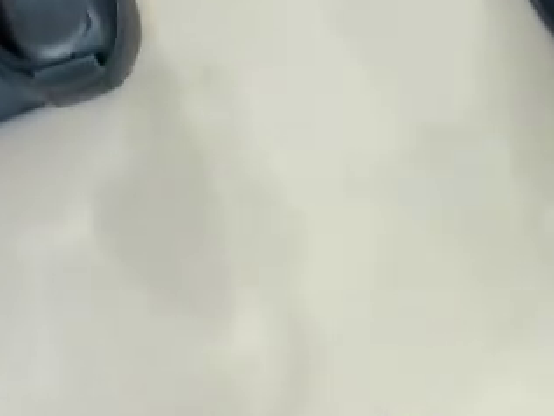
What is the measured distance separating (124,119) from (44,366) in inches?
6.57

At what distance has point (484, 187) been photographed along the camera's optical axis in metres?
0.428

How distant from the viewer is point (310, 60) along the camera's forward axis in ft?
1.303

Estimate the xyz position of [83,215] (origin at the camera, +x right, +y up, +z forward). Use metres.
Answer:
(-0.119, -0.004, 0.379)

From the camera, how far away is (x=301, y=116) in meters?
0.399

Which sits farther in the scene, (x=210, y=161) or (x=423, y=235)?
(x=423, y=235)

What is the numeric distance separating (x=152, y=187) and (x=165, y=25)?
0.102 meters

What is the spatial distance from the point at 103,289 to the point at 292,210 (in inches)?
5.10

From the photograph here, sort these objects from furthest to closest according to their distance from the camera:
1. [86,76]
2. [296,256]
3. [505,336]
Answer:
[505,336] > [296,256] > [86,76]

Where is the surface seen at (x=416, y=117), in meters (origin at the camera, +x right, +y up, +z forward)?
(0.093, 0.060, 0.414)

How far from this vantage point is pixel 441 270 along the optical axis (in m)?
0.427

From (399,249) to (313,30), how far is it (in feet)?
0.502

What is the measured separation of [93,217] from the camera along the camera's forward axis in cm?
38.1

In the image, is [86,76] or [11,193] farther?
[11,193]

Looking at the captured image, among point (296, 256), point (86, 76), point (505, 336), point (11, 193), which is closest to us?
point (86, 76)

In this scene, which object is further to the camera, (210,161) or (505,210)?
(505,210)

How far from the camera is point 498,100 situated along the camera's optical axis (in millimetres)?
424

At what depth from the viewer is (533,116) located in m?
0.431

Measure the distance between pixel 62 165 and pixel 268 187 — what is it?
0.129m

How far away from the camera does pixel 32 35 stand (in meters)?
0.259

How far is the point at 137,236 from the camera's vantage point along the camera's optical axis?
38.7 centimetres

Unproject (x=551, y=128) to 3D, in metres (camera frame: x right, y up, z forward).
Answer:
(0.201, 0.061, 0.434)

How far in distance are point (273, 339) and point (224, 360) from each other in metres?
0.035
